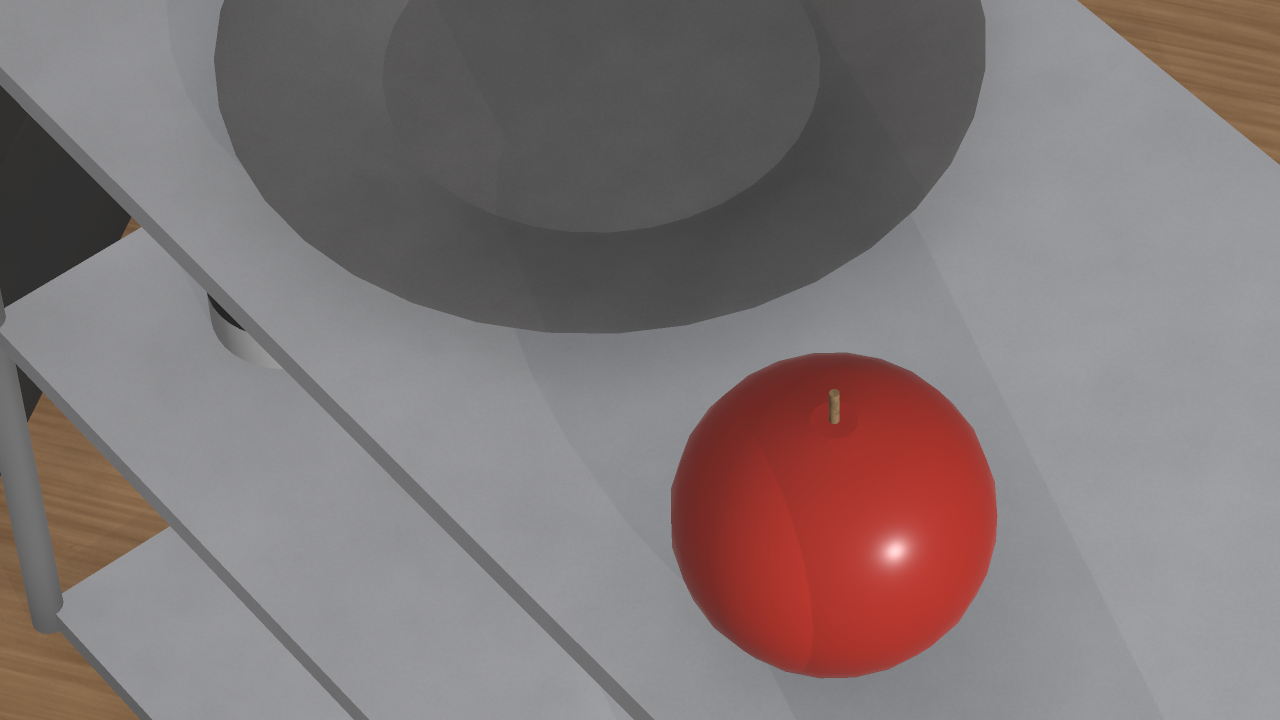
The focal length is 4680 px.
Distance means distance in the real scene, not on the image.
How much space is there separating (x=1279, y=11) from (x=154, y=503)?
52.6 centimetres

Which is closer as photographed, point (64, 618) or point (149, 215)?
point (149, 215)

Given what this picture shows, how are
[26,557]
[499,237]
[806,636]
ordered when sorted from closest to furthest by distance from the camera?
[806,636] → [499,237] → [26,557]

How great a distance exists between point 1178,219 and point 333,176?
0.226 metres

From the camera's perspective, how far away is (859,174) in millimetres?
1247

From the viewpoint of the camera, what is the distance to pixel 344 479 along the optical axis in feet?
4.548

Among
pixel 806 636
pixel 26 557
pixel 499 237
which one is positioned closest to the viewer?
pixel 806 636

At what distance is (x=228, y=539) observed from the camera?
1373 mm

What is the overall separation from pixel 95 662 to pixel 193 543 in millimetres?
165

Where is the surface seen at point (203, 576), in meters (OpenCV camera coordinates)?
(-0.144, 0.072, 1.547)

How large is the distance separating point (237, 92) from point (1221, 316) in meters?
0.272

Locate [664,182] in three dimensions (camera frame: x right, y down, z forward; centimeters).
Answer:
(0.7, -4.8, 125.8)

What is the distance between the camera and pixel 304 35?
1286 mm

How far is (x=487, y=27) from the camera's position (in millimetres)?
1296

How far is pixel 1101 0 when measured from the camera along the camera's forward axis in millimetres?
1718

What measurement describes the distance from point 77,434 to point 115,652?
0.102 meters

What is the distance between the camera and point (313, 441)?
1396 millimetres

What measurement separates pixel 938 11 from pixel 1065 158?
56mm

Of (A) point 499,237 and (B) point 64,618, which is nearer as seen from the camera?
(A) point 499,237

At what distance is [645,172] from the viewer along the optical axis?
1260 millimetres

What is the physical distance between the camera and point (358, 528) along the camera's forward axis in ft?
4.509

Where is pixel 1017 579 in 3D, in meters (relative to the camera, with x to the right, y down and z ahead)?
(0.095, 0.055, 1.174)
